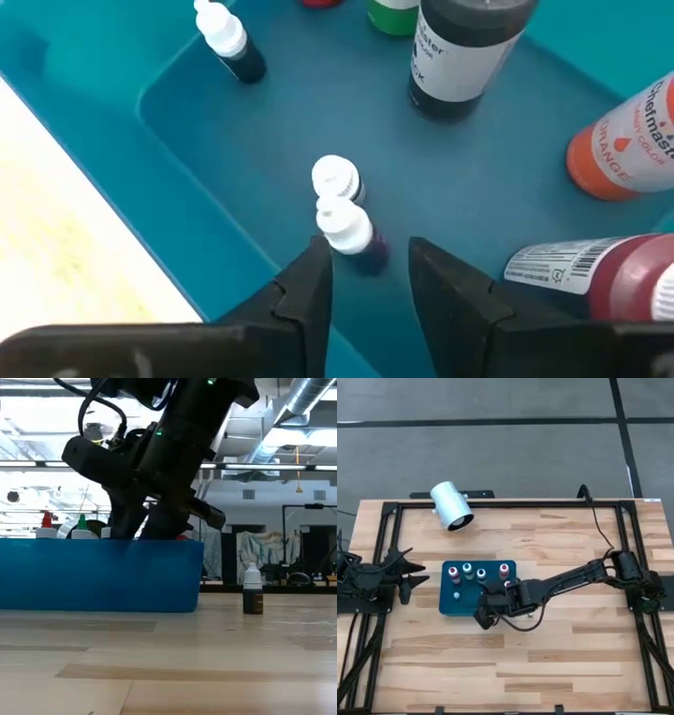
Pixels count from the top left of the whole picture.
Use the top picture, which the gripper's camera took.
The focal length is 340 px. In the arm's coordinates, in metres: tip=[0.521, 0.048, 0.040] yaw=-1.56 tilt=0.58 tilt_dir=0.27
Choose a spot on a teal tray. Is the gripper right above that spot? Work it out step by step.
Teal tray: pixel (189, 115)
Going straight down, the gripper lands at: (374, 250)
Offset right in the image: about -0.101 m
Offset up in the image: about 0.073 m
Image right, in the arm's axes = (cos(yaw), sin(yaw)) = (cos(-1.56), sin(-1.56)) = (0.011, -1.000)
Image up, in the arm's axes = (-sin(yaw), cos(yaw)) = (1.000, 0.011)
Move = offset right * image right + offset up * image up = -0.101 * (0.011, -1.000) + 0.073 * (1.000, 0.011) = (0.072, 0.102) m
New position = tip + move = (0.521, 0.048) + (0.072, 0.102) = (0.593, 0.150) m
Length of the move = sqrt(0.072^2 + 0.102^2) = 0.125 m
Lined up (within 0.02 m)? 0.125 >= 0.02, so no
